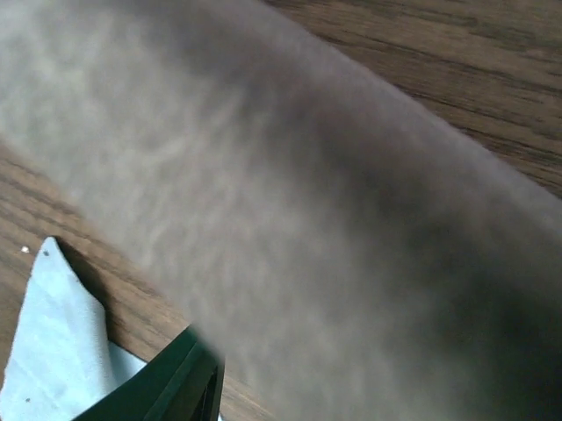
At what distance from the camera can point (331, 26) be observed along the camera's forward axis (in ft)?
0.302

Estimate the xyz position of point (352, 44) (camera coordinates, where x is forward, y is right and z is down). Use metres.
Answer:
(0.091, 0.019, -0.044)

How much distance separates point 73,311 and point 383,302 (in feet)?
0.451

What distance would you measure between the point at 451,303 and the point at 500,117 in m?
0.046

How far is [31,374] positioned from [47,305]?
0.050m

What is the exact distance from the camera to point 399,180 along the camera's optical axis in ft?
0.259

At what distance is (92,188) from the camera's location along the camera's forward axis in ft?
0.399

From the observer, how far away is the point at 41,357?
17.4cm

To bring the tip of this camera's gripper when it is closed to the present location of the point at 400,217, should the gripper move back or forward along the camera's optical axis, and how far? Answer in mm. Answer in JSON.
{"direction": "back", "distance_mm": 18}

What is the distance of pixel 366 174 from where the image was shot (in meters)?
0.081

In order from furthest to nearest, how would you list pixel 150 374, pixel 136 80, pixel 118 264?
pixel 118 264
pixel 136 80
pixel 150 374

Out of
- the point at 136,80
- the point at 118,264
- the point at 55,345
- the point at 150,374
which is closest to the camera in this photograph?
the point at 150,374

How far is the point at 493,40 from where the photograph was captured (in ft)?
0.256

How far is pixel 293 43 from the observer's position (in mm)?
95

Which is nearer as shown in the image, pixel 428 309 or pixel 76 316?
pixel 428 309

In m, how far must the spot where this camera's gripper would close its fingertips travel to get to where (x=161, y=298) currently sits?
0.062

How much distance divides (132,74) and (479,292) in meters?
0.109

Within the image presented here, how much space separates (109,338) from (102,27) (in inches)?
4.92

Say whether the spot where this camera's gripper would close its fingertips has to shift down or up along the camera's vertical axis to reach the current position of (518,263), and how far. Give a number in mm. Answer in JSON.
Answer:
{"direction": "up", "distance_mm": 23}

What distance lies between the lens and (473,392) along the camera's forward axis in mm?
65

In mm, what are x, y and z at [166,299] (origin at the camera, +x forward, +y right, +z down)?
(133, -44, 35)

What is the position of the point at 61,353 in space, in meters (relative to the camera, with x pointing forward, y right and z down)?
(0.166, -0.107, 0.070)

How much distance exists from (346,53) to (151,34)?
0.190 ft

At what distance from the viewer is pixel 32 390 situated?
0.601 ft

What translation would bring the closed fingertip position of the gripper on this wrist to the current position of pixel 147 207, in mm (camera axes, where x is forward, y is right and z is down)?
(17, -45, -35)

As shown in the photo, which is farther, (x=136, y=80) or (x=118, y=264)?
(x=118, y=264)

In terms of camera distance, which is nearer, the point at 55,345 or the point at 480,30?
the point at 480,30
